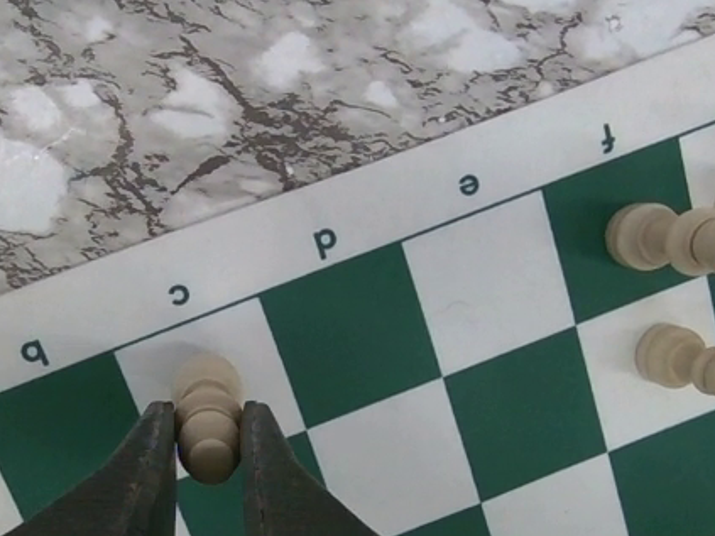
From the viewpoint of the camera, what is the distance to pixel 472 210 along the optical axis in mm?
186

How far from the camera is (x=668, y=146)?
7.77 inches

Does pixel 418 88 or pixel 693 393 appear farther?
pixel 693 393

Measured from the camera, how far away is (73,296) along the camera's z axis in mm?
164

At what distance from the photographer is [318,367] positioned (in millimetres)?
181

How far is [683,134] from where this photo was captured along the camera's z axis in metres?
0.198

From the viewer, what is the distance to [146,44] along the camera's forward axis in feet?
0.536

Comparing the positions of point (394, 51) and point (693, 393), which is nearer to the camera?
point (394, 51)

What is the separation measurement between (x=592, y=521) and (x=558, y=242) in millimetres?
78

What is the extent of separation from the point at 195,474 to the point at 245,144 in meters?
0.078

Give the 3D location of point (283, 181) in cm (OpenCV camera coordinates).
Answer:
(-1.8, -2.0, 17.5)

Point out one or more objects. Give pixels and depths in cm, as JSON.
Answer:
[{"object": "pale beige pawn", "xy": [207, 391], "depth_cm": 15.0}]

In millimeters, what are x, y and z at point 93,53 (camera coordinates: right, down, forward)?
(-59, -48, 161)

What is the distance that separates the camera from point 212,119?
0.169 metres

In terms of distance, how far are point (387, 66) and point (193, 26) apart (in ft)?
0.151

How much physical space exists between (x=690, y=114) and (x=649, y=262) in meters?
0.039

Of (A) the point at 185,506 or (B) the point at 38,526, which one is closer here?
(B) the point at 38,526

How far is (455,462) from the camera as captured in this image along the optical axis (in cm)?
19.4
